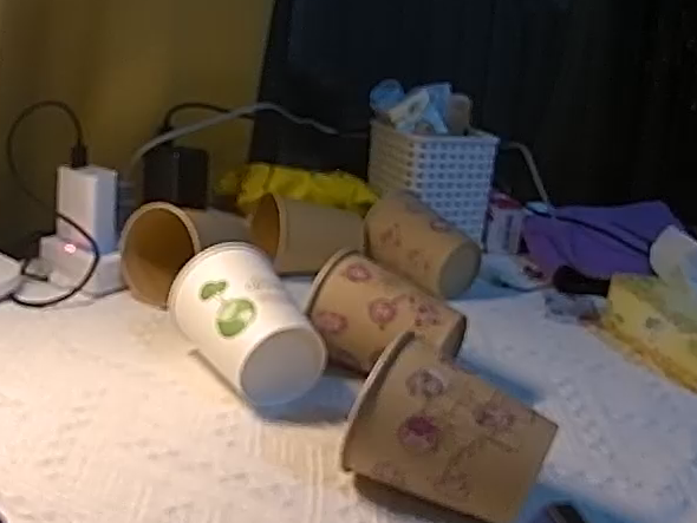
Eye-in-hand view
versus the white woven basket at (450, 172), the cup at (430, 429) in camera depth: closer
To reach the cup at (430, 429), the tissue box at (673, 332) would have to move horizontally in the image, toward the left.
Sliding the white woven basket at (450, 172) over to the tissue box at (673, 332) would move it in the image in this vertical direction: down.
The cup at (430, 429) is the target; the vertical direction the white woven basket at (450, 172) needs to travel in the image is down.
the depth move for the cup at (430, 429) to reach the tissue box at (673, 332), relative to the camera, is farther
